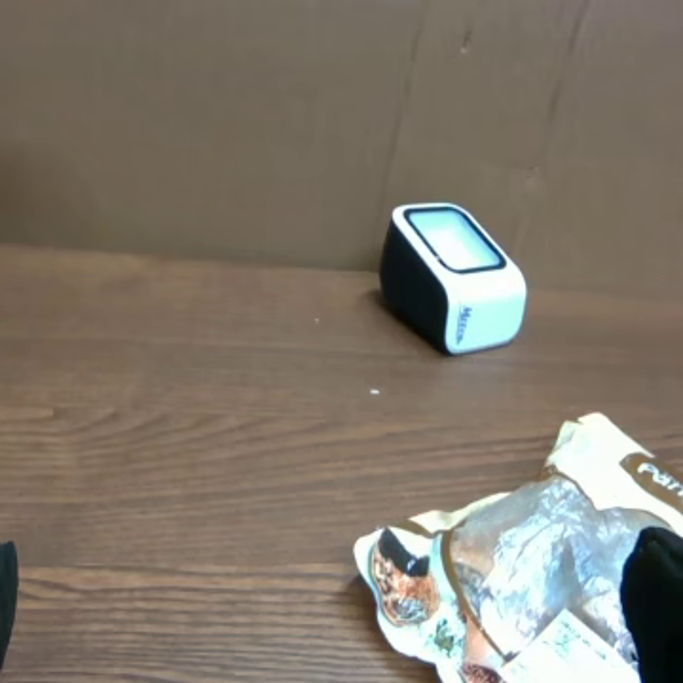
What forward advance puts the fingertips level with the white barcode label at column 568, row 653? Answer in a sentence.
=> Along where the gripper points, the separation between its tips and the white barcode label at column 568, row 653 is 0.097 m.
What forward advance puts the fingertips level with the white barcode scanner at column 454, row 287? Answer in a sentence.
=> Along where the gripper points, the separation between its tips and the white barcode scanner at column 454, row 287 is 0.388 m.
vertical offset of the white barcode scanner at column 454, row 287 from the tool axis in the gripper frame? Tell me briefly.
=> Shift 0.102 m down.
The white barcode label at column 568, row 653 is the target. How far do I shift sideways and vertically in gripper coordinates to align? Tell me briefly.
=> The gripper should go 0.111 m right and 0.150 m down.
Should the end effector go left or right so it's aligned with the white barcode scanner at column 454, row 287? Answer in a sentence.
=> Relative to the gripper, the white barcode scanner at column 454, row 287 is on the right.
